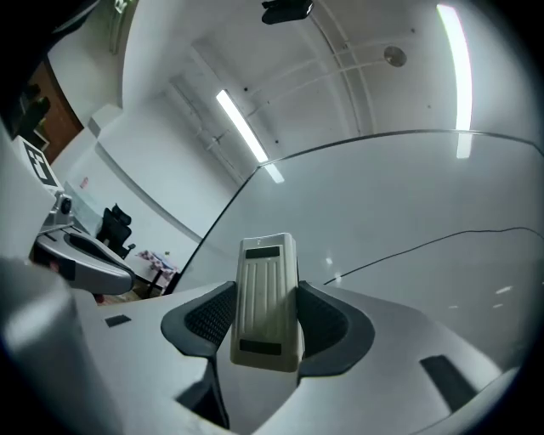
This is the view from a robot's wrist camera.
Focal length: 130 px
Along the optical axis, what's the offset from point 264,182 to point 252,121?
1671 millimetres
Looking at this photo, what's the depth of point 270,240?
102 millimetres
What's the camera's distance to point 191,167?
2500 millimetres
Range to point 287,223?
266 millimetres
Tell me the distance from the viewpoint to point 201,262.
343 millimetres
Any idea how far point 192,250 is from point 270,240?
3235 millimetres
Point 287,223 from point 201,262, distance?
282 millimetres
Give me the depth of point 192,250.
2653 millimetres
